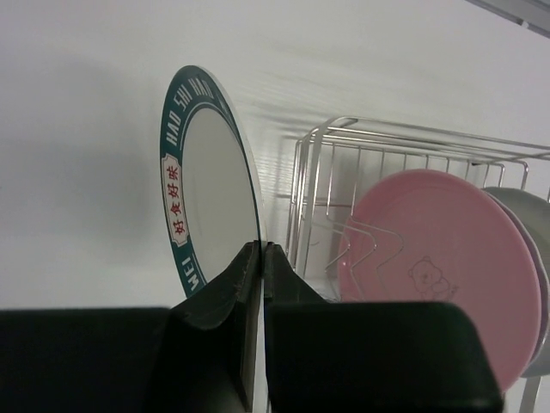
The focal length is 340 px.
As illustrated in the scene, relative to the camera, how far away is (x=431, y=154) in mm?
405

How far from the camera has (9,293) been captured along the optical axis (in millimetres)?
299

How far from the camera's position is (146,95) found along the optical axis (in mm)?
303

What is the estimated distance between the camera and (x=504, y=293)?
233 mm

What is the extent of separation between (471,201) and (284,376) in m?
0.270

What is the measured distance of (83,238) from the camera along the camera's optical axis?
308 millimetres

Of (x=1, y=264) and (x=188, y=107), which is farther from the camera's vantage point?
(x=1, y=264)

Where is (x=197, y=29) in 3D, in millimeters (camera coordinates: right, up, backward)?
(-74, 162, -305)

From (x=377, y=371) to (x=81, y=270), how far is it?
0.346 meters

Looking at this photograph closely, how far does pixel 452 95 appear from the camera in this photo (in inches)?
15.81

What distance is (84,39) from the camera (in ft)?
0.920

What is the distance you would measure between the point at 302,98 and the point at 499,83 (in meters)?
0.268

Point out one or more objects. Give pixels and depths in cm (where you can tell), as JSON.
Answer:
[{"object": "matte pink plate", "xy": [438, 258], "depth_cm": 28.4}, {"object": "patterned plate", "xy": [210, 189]}]

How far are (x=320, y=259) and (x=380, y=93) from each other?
0.198 metres

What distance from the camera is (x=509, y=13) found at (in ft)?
1.324

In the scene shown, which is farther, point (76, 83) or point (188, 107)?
point (76, 83)

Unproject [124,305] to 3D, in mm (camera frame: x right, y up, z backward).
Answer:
(-152, -97, -331)
